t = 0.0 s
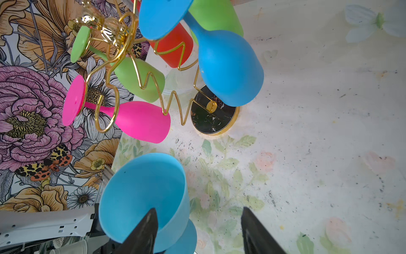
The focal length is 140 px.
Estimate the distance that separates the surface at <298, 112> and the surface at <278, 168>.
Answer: 12.6 cm
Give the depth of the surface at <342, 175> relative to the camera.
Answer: 26.0 cm
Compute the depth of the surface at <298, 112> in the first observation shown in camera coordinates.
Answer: 31.5 cm
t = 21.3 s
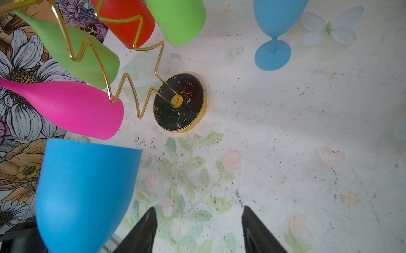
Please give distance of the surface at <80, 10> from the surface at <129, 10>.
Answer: 56.0 cm
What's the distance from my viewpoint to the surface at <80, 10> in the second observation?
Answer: 57.0 cm
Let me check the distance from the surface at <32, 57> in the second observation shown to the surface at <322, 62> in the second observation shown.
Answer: 85.1 cm
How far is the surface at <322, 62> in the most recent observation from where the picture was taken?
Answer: 29.0 cm
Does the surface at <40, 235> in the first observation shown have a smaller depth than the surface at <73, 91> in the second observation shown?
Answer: no
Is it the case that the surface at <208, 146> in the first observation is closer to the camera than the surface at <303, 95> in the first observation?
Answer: no
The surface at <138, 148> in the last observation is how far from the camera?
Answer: 41.7 cm
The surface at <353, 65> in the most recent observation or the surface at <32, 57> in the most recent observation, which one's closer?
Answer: the surface at <353, 65> in the most recent observation
